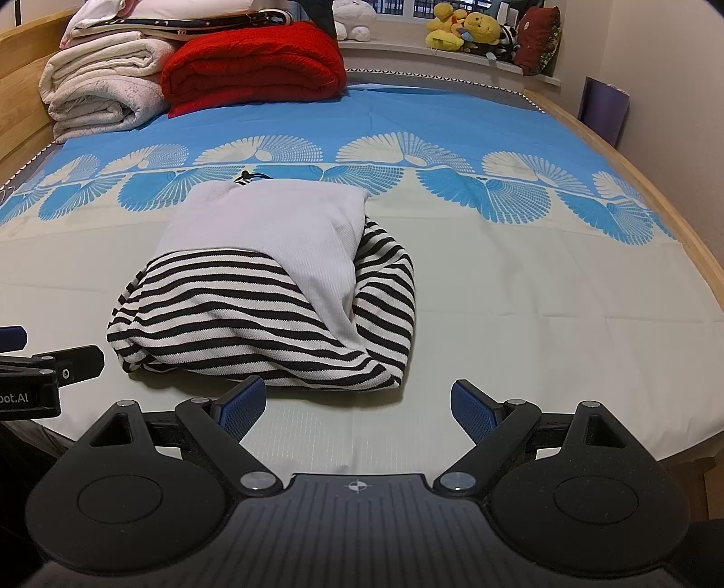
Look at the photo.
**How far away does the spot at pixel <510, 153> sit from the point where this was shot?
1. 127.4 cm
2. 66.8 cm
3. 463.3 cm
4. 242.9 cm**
2.

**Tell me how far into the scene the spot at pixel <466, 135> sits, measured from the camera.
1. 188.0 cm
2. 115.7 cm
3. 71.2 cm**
3.

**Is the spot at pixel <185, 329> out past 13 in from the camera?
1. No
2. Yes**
1.

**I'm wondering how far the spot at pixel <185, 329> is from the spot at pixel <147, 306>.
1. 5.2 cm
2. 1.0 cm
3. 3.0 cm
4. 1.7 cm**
1.

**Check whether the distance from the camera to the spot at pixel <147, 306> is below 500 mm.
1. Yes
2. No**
1.

